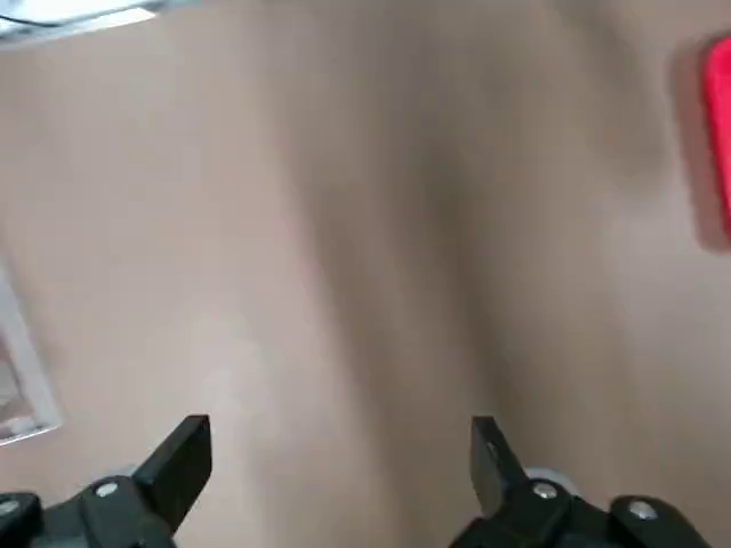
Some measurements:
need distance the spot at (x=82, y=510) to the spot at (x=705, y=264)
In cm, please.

Close to 68.5 centimeters.

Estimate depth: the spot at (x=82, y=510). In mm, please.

I'd say 92 millimeters.

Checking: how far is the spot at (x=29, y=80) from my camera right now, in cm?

47.2 centimeters, roughly.

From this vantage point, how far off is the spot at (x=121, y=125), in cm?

Estimated at 48.4 centimeters.

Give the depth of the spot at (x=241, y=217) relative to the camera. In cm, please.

Looks like 50.4 centimeters.

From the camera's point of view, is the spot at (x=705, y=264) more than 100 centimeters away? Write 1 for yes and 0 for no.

0

